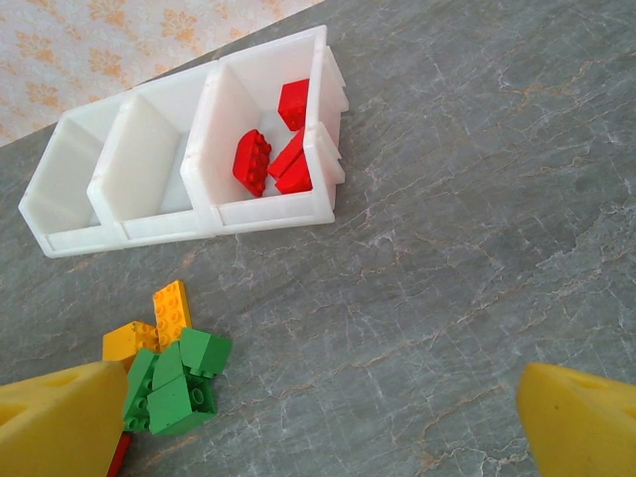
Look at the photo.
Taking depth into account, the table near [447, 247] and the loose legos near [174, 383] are 0.242 meters apart.
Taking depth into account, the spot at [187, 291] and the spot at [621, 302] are 0.354 meters apart.
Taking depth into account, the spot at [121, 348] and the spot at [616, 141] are 0.439 meters apart.
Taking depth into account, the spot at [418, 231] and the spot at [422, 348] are 0.094 meters apart.
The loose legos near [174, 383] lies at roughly 0.308 meters from the camera.
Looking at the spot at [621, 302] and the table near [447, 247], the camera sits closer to the spot at [621, 302].
